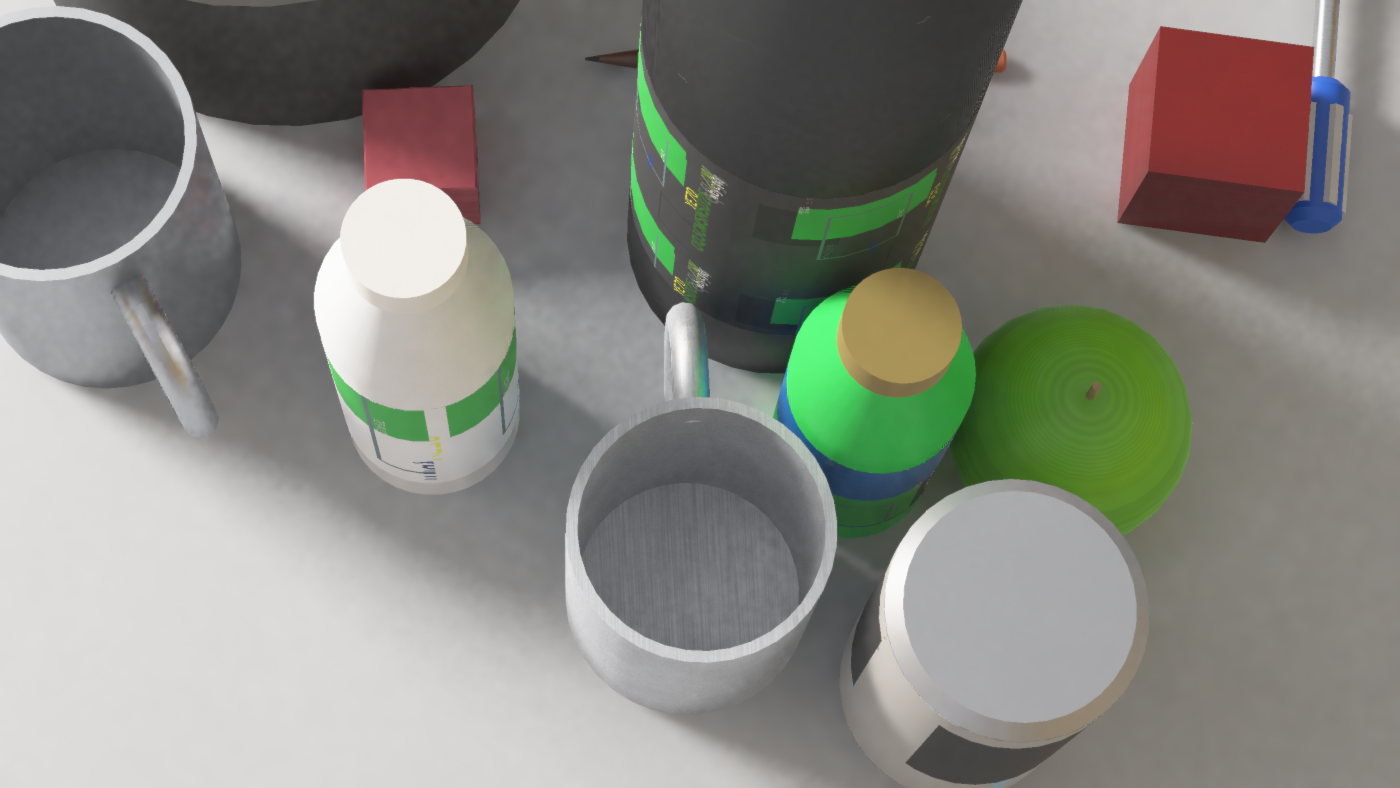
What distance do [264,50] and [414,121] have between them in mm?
51

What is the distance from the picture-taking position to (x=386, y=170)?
78.4 cm

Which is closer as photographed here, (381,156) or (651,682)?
(651,682)

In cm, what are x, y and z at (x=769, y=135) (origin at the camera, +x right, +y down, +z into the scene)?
(1.6, -6.0, 62.5)

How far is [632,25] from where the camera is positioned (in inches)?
32.85

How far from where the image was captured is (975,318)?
814 millimetres

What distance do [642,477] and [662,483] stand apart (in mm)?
18

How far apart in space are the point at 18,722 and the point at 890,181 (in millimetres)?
301

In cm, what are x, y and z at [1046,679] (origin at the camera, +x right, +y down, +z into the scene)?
(8.5, 7.0, 66.2)

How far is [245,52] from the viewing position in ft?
2.498

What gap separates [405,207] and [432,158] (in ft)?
0.457

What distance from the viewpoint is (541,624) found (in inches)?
30.84

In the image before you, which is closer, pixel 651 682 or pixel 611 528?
pixel 651 682

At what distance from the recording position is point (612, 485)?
756mm

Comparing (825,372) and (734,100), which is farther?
(825,372)

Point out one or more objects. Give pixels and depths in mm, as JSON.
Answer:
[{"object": "screwdriver", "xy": [1325, 133], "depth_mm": 816}, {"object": "mug", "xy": [695, 542], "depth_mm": 788}]

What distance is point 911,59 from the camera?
58.2 cm

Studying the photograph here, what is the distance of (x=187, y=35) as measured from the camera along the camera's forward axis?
75.4 cm
